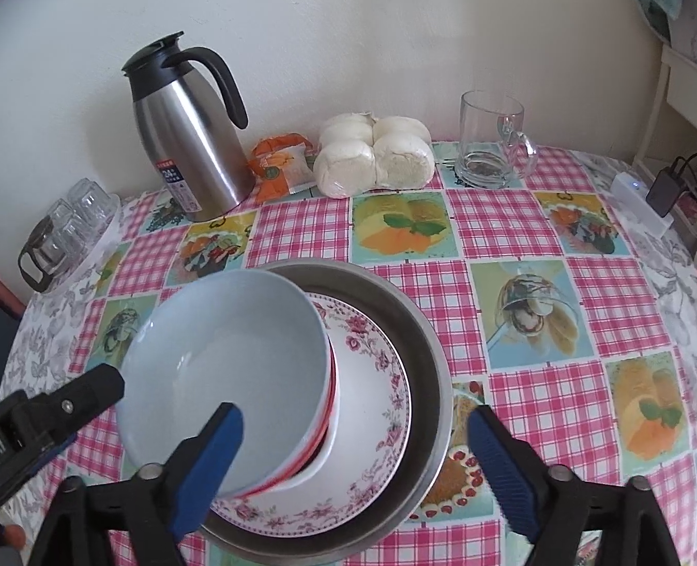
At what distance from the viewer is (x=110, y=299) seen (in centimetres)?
37.8

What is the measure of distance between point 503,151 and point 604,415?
0.308m

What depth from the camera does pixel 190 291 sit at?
0.509 feet

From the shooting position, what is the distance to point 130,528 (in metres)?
0.040

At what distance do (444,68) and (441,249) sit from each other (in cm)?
31.5

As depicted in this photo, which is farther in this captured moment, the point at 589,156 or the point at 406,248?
the point at 589,156

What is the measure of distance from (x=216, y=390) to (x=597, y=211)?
0.476 meters

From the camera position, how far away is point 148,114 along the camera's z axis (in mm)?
300

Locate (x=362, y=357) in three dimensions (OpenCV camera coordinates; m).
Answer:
(0.010, 0.054, 0.229)

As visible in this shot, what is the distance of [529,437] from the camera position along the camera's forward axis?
0.205m

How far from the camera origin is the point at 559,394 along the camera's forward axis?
0.219 m

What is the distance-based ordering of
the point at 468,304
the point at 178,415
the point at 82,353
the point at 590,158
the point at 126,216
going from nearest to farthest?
1. the point at 178,415
2. the point at 468,304
3. the point at 82,353
4. the point at 590,158
5. the point at 126,216

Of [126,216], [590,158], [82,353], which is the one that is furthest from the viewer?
[126,216]

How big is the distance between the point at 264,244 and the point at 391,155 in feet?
0.598

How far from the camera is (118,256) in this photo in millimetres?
435

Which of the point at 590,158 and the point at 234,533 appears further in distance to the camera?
the point at 590,158

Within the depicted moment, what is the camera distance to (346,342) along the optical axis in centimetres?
23.8

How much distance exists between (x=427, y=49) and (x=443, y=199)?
25.2 centimetres

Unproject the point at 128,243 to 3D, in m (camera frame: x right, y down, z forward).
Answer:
(-0.375, -0.078, 0.451)

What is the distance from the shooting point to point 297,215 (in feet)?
1.287

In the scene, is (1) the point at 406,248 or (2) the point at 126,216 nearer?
(1) the point at 406,248

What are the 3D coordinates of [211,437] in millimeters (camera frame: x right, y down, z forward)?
(-41, 44, 80)

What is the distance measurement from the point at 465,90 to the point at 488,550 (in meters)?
0.584
